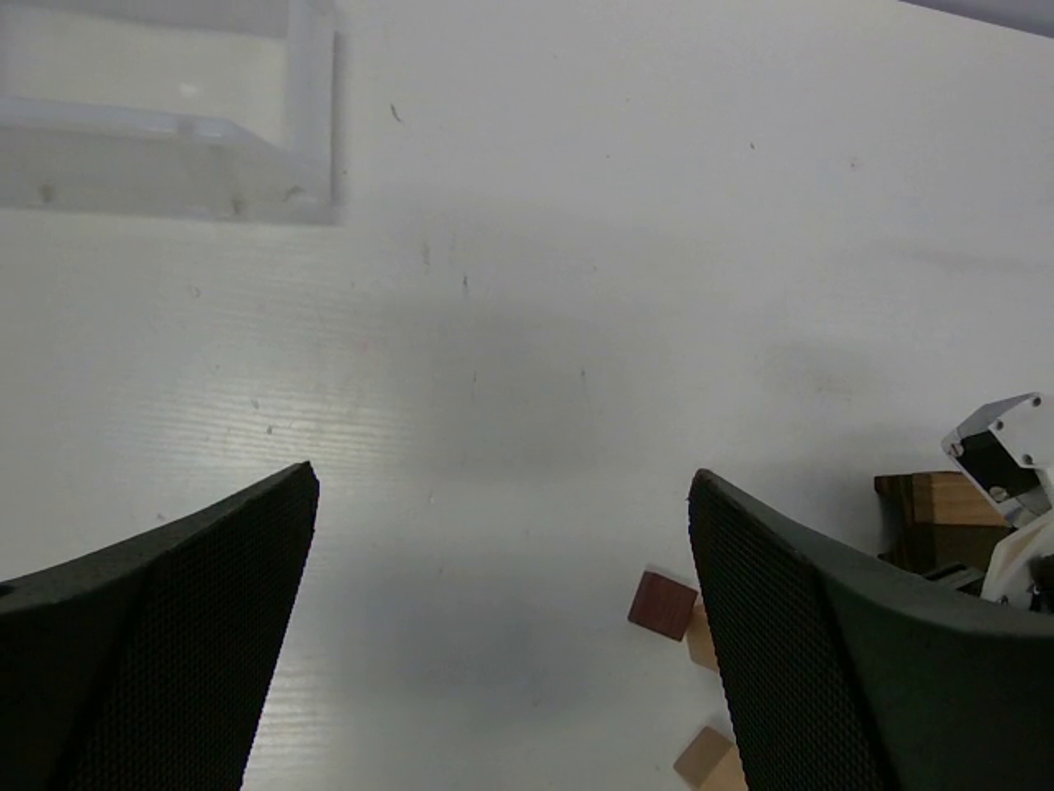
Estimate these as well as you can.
The real width of the dark reddish cube is roughly 3.2 cm.
